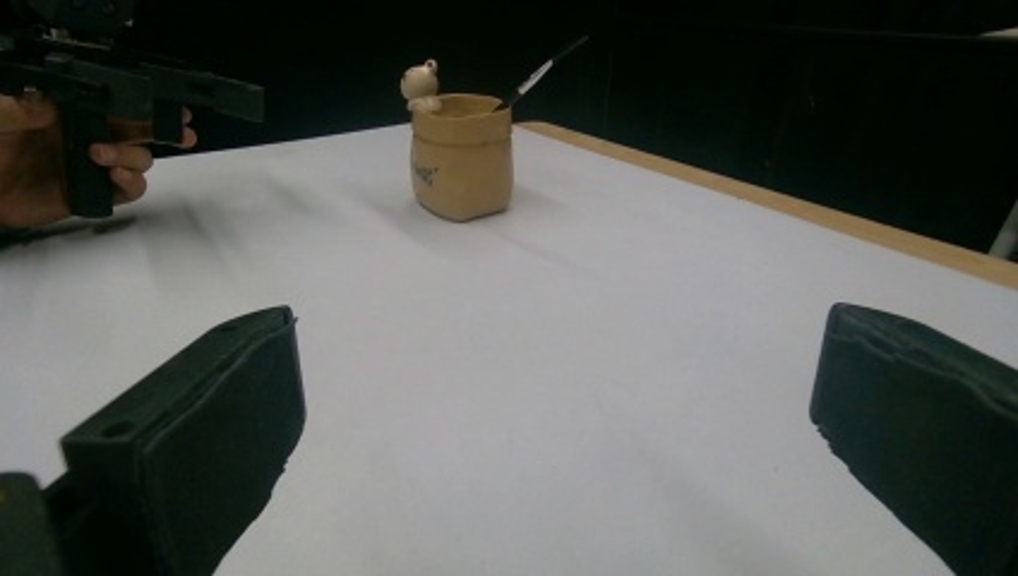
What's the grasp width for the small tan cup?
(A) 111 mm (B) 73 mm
(B) 73 mm
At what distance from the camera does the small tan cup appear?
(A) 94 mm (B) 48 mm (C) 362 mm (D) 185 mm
(C) 362 mm
